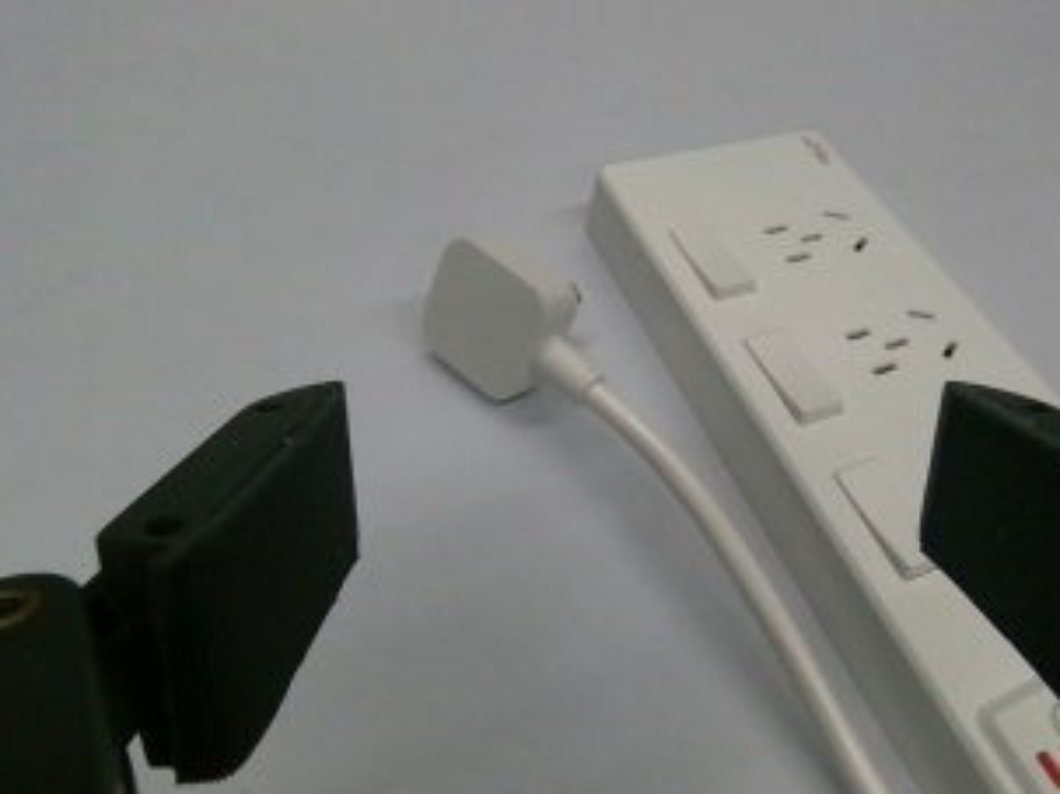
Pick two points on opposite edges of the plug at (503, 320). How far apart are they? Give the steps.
Actual span ~ 5.2 cm
Edge pixels: (438, 270), (590, 388)
Span in the image = sqrt((590 - 438)**2 + (388 - 270)**2) = 192 px
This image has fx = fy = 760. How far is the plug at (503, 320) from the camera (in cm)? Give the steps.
Distance = focal length * actual span / span in the image = 760 * 5.2 / 192 = 20.6 cm
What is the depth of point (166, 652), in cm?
6.6
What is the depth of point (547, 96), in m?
0.296
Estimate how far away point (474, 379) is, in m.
0.207
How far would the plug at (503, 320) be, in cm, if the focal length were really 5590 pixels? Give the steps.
Distance = focal length * actual span / span in the image = 5590 * 5.2 / 192 = 151.4 cm
